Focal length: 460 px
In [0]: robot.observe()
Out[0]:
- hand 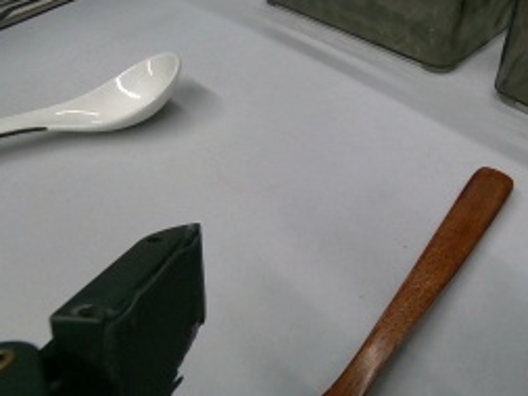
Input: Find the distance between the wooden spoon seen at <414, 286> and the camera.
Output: about 0.138 m
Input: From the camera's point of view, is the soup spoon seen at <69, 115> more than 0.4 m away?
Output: no
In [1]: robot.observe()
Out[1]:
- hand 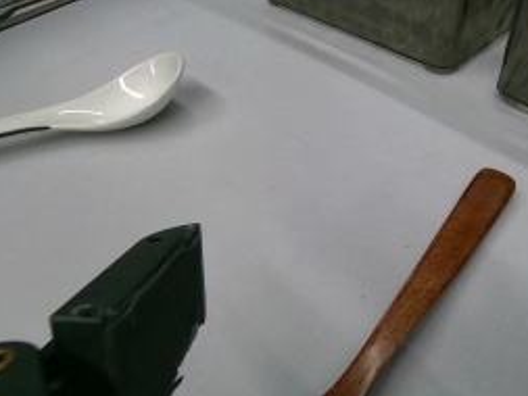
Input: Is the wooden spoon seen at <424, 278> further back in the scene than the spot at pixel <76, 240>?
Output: no
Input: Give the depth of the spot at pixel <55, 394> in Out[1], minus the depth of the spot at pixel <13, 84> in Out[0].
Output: -0.223 m
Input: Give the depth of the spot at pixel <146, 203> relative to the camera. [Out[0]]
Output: about 0.197 m
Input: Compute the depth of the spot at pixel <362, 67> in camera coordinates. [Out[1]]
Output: about 0.239 m
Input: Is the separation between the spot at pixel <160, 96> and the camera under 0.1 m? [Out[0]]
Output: no
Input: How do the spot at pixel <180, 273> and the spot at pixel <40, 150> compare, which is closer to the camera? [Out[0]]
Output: the spot at pixel <180, 273>
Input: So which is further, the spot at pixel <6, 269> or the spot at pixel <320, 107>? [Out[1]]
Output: the spot at pixel <320, 107>
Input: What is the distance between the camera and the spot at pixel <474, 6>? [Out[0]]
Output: about 0.207 m
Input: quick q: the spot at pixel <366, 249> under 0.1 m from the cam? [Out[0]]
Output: no
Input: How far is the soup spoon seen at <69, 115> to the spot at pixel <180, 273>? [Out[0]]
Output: about 0.174 m
